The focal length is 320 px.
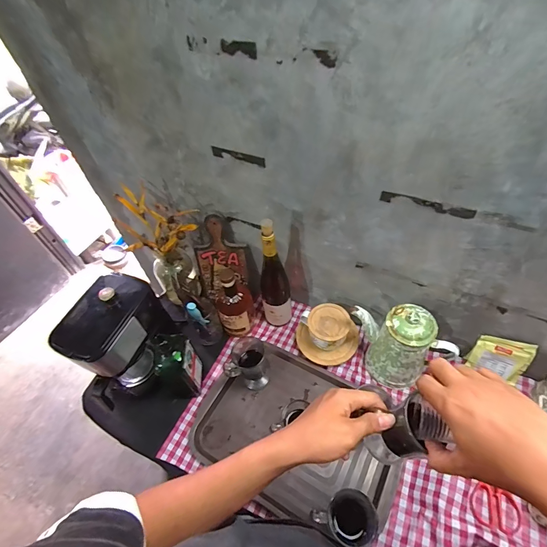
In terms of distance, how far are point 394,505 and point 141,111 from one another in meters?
0.91

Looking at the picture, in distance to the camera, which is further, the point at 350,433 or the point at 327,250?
the point at 327,250

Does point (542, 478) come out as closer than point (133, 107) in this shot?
Yes

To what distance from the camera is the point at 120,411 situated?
0.76m

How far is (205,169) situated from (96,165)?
0.39 metres

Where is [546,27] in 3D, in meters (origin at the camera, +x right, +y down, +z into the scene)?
(0.275, -0.247, 0.324)

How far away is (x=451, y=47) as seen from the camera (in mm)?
369

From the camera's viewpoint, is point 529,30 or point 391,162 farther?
point 391,162

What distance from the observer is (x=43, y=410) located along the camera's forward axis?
1327 mm

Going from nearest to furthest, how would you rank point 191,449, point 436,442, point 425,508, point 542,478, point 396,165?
point 542,478
point 436,442
point 396,165
point 425,508
point 191,449

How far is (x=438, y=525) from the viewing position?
1.861ft

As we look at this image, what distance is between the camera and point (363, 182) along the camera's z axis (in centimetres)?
54.9

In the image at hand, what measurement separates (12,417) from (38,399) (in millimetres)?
99

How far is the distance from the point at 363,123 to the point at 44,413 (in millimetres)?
1582

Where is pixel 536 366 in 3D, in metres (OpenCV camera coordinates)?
(0.539, 0.192, 0.661)

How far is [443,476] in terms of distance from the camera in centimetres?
60.3

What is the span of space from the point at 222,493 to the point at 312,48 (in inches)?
21.96

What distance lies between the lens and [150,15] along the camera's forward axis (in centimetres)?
49.8

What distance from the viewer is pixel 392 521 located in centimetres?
59.5

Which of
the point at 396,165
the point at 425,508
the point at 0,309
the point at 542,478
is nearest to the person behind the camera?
the point at 542,478

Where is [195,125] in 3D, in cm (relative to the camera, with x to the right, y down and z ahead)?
(-14.8, -28.1, 61.1)

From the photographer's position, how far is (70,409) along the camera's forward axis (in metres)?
1.36

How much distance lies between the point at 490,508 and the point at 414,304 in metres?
0.38
